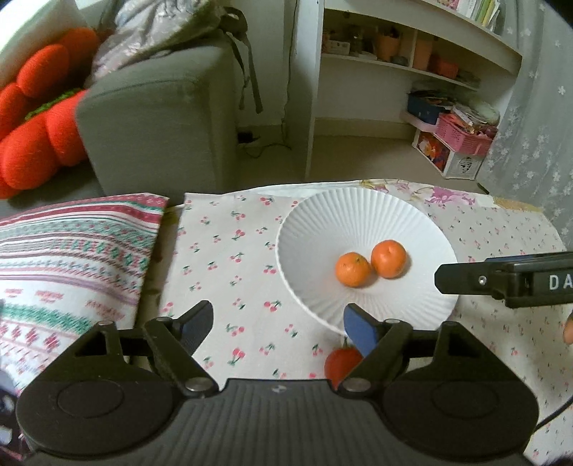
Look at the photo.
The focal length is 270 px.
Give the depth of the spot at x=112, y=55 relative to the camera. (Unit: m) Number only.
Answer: 0.346
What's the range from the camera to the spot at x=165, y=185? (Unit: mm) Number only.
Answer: 345
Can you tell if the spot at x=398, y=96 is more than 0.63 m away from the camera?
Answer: Yes.
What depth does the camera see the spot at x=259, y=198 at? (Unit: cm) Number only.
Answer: 36.7
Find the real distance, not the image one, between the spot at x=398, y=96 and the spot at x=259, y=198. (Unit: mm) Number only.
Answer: 1207
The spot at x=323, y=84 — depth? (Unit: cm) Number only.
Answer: 104.6
